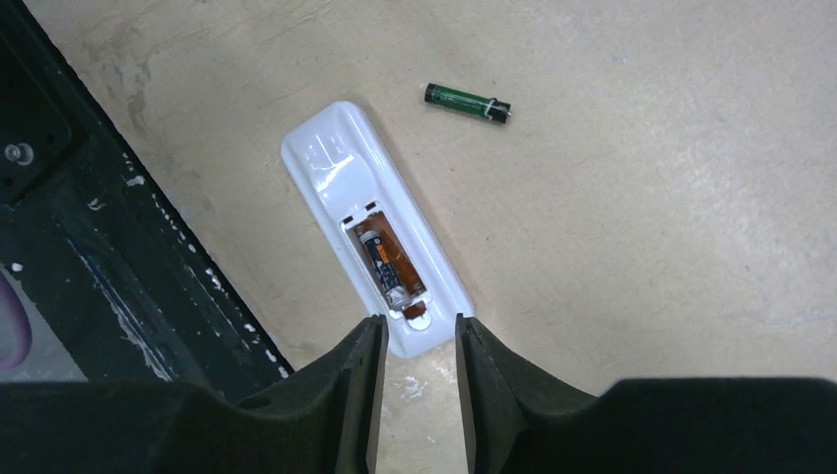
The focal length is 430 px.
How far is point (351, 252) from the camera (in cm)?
21.6
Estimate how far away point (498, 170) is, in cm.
21.9
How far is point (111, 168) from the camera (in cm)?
25.4
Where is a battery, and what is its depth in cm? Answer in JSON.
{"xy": [487, 108], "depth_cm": 20.8}
